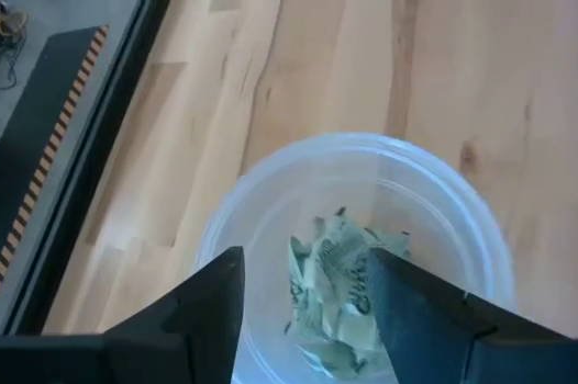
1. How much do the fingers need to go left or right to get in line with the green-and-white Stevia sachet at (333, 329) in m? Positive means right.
0.014
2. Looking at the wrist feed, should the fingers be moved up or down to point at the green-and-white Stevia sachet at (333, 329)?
down
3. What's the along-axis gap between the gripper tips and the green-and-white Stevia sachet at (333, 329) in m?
0.021
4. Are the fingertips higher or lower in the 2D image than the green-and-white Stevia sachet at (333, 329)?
higher
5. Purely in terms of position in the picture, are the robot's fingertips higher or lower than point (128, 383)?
higher
